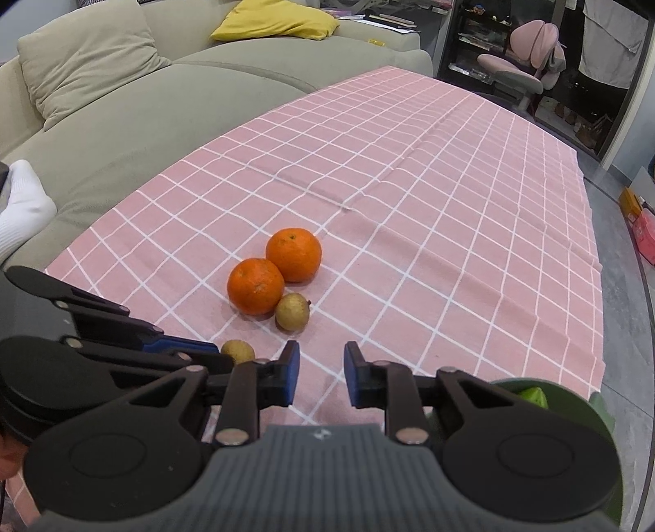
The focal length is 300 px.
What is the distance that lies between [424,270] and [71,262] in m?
0.370

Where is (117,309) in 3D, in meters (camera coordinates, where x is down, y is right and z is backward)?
(0.021, -0.126, -0.157)

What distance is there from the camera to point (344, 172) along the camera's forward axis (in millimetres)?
358

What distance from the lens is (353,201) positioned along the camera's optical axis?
1.058ft

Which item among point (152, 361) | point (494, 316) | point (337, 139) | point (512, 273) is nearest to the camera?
point (152, 361)

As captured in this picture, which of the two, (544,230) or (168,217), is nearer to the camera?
(168,217)

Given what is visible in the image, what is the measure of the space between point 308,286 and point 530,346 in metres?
0.212

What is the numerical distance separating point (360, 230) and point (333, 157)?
0.452ft

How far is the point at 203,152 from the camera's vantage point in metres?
0.375

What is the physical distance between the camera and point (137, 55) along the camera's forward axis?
57.1 cm

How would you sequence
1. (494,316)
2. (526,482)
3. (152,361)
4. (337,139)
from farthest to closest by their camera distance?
(337,139), (494,316), (152,361), (526,482)

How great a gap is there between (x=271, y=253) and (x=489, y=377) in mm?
204

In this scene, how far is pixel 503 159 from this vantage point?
0.441m

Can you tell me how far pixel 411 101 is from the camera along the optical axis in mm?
551

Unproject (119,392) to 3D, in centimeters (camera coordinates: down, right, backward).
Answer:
(3.9, -6.9, -8.1)

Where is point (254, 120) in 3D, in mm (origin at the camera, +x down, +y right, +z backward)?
(-248, -110, -438)

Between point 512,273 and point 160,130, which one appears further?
point 160,130

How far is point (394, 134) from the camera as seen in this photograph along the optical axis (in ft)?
1.439

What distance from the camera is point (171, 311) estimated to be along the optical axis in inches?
9.05

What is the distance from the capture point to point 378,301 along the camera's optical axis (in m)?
0.251

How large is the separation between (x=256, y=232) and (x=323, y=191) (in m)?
0.093

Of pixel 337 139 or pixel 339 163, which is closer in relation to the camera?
pixel 339 163

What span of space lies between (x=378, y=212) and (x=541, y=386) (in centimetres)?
23.5
